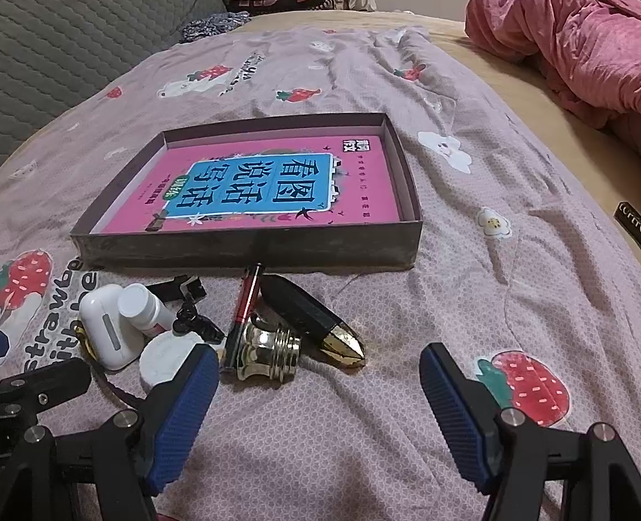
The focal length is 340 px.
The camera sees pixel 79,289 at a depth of 10.0 in.
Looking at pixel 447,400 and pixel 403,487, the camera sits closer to pixel 447,400.
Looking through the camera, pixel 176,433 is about 3.0 in away.
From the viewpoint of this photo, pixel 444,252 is 10.1 in away.
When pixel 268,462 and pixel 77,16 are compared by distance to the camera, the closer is pixel 268,462.
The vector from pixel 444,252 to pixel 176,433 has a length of 9.1 in.
